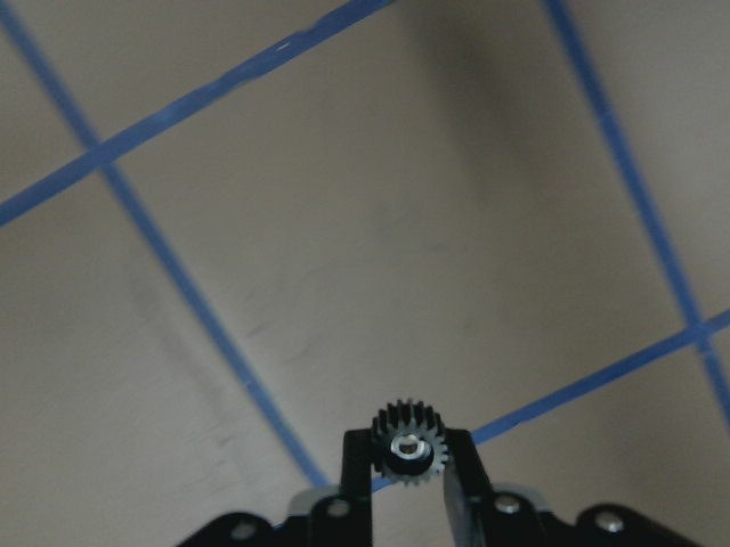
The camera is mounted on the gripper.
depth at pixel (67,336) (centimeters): 29
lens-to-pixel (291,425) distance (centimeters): 31
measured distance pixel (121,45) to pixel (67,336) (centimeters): 16
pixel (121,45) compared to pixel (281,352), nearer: pixel (121,45)
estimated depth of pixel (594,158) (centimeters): 27
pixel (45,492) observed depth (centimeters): 31
